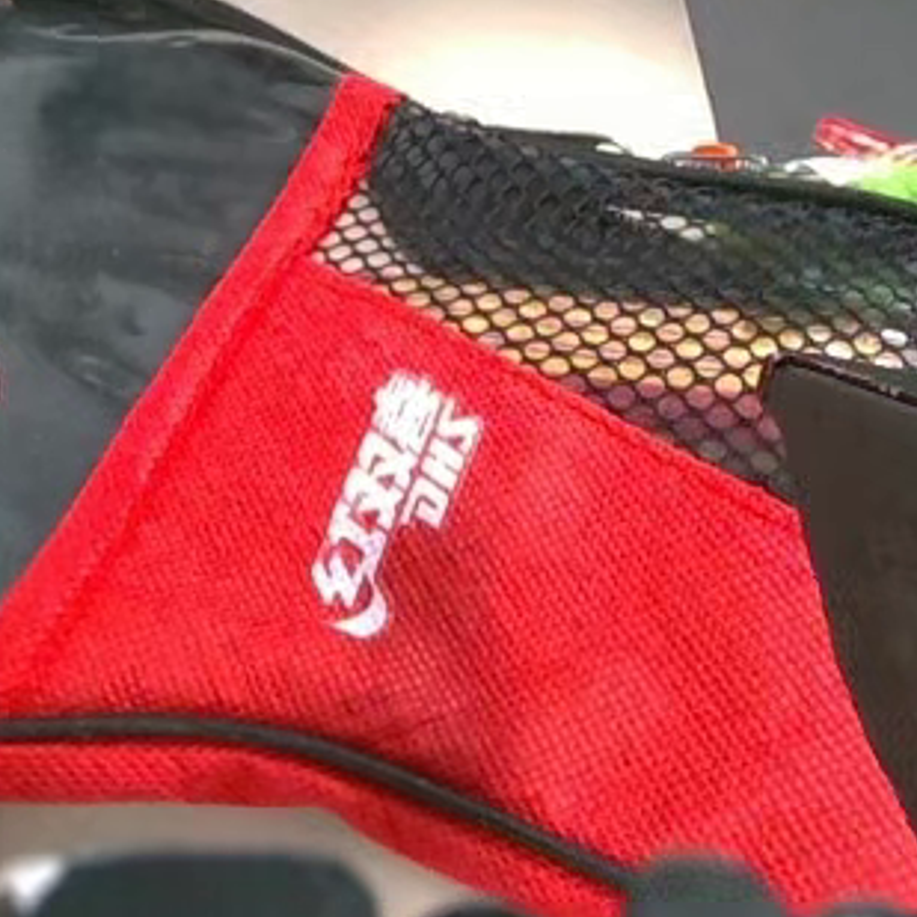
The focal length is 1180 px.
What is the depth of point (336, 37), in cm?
26.8
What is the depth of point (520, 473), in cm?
16.9
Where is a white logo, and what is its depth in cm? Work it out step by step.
Location: (416, 449)
Edge pixels: (344, 489), (438, 527)
Span in pixels = √((438 - 344)² + (527 - 489)²) = 101 px
Real span ≈ 1.4 cm
Depth = focal length · real span / span in pixels = 1180 · 1.4 / 101 = 16.4 cm
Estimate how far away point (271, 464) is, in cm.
17.4
